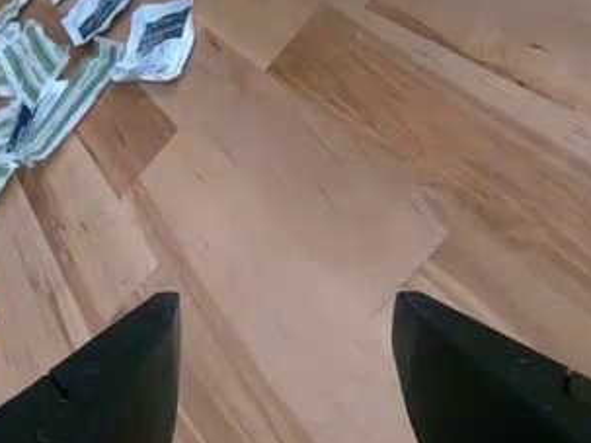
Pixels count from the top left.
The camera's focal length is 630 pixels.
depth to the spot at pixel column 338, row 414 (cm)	19
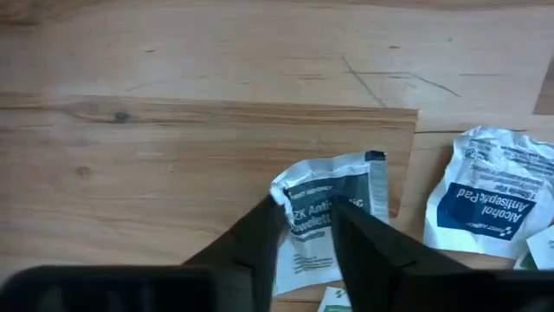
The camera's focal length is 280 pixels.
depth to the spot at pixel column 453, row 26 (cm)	9
